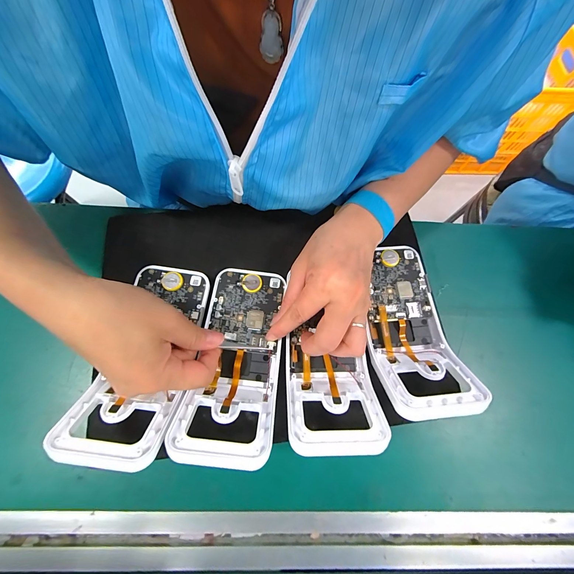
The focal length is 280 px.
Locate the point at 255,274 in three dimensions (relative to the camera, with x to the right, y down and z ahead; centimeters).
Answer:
(-3.3, -1.3, 28.6)

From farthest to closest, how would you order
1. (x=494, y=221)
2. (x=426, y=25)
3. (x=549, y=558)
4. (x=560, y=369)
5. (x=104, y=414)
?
(x=494, y=221), (x=560, y=369), (x=549, y=558), (x=104, y=414), (x=426, y=25)

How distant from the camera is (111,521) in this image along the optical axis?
9.11 inches

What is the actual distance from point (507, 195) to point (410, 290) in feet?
1.38

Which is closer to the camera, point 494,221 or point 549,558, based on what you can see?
point 549,558

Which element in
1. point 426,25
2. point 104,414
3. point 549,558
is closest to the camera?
point 426,25

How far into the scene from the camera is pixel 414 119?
0.24 metres

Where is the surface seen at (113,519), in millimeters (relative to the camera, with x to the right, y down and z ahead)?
(-146, 195, 232)

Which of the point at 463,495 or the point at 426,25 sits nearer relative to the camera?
the point at 426,25

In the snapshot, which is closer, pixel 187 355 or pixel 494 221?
pixel 187 355

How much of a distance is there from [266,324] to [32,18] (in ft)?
0.82

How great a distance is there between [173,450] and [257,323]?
121 millimetres

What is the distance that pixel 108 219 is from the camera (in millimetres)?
312

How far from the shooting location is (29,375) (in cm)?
35.6

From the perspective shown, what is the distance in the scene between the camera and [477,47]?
0.18 meters

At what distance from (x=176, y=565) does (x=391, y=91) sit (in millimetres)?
405

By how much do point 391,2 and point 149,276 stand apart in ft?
0.91

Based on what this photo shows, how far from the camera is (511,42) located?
0.17m

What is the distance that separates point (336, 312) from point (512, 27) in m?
0.20

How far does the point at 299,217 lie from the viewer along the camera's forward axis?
319 millimetres

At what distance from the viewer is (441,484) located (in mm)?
257

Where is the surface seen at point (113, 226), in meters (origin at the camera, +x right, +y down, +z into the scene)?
(-0.194, -0.068, 0.309)

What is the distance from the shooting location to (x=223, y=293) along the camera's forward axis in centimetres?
27.9
